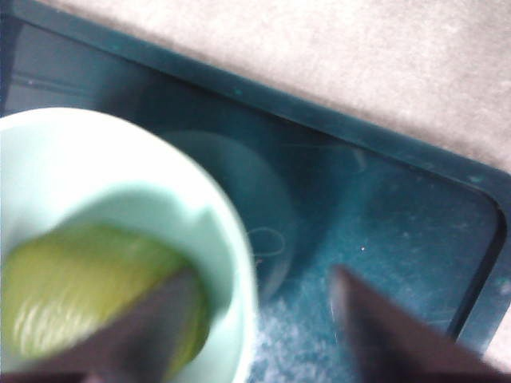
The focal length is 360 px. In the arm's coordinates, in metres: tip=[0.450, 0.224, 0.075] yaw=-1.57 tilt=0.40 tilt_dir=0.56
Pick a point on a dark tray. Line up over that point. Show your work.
Dark tray: pixel (327, 187)
Going straight down, the gripper lands at: (264, 276)
Error right in the image ~ 0.020 m
Error up in the image ~ 0.031 m
Image right, in the arm's axes = (cos(yaw), sin(yaw)) = (cos(-1.57), sin(-1.57)) = (0.001, -1.000)
Image up, in the arm's axes = (-sin(yaw), cos(yaw)) = (1.000, 0.001)
Move = error right * image right + error up * image up = 0.020 * (0.001, -1.000) + 0.031 * (1.000, 0.001) = (0.031, -0.020) m
Target = tip + move = (0.450, 0.224) + (0.031, -0.020) = (0.481, 0.204) m
Length of the move = sqrt(0.031**2 + (-0.020)**2) = 0.037 m
Lined up before the move (within 0.02 m)? 0.037 >= 0.02, so no
